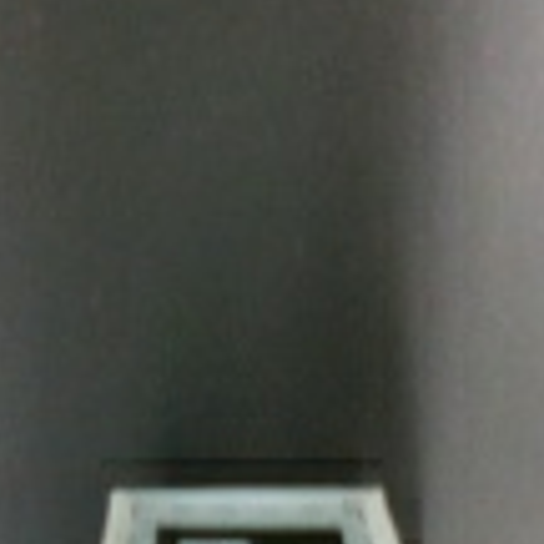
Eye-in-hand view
How far away does point (521, 188) sit from the point where this was shot (m)? Roughly is fine. Reply in plain English. The distance between the camera and point (521, 188) comes out to 0.09m.
At what distance from the camera does point (370, 334) appear (m)? Roughly is fine. Reply in plain English. As far as I can tell, point (370, 334) is 0.09m from the camera.
Estimate depth: point (188, 324). Report lengths in m. Roughly is fine. Reply in plain English. From where the picture was taken, point (188, 324) is about 0.09m away.
Please determine how far apart point (188, 324) and point (521, 188) are. Report lengths in m. Roughly is fine. Reply in plain English. A string stretched from point (188, 324) to point (521, 188) would measure 0.04m.
What's the distance to point (153, 410) from the camera position (m)? Roughly is fine. Reply in plain English. The distance between the lens and point (153, 410) is 0.09m.
Is it more than 0.2m from the camera to point (360, 123)? Reply YES or NO. NO
How far away does point (259, 450) sit from the point where this was shot (m)? Roughly is fine. Reply in plain English. The distance between the lens and point (259, 450) is 0.09m.
